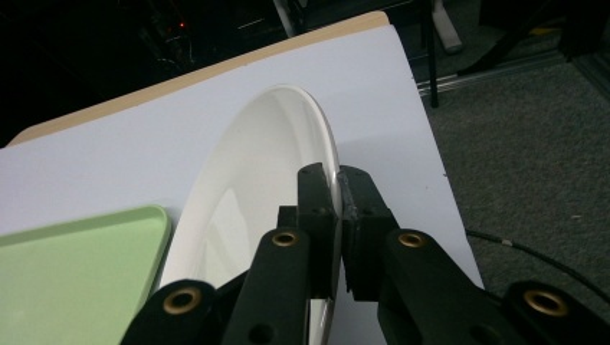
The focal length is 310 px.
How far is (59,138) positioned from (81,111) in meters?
0.127

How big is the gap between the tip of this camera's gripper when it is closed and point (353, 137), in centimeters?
17.3

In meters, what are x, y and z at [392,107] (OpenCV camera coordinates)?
(0.080, -0.059, 0.285)

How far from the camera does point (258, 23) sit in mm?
2009

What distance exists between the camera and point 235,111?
1.223 feet

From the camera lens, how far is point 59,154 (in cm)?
47.2

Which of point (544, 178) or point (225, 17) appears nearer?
point (544, 178)

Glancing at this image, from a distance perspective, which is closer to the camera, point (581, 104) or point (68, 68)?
point (581, 104)

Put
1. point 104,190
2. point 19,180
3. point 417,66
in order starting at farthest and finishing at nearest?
point 417,66 → point 19,180 → point 104,190

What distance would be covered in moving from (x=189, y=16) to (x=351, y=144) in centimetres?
211.3

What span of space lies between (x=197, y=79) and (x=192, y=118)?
0.499 feet

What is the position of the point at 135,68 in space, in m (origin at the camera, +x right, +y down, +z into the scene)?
(-0.871, -0.537, 1.608)

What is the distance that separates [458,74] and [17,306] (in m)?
1.425

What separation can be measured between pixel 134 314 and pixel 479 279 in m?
0.235

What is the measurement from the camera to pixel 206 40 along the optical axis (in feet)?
6.802

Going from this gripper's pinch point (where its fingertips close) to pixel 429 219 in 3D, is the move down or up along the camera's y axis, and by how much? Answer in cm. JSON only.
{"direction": "down", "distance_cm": 2.5}

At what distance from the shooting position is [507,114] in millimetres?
1085

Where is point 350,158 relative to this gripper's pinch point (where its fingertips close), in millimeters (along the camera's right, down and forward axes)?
(30, -18, 151)

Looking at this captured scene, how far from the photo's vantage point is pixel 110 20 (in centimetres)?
145.4

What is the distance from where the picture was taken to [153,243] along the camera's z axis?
0.271 meters

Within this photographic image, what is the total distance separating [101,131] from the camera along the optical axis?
18.61 inches

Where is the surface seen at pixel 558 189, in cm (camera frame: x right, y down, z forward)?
(70.8, 4.7, 86.3)

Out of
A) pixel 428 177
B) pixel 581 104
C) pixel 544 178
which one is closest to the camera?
pixel 428 177

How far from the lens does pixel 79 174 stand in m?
0.407

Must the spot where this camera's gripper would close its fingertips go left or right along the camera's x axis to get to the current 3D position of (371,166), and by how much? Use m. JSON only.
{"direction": "right", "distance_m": 0.045}

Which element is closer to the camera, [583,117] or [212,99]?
[212,99]

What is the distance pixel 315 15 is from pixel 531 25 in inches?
30.40
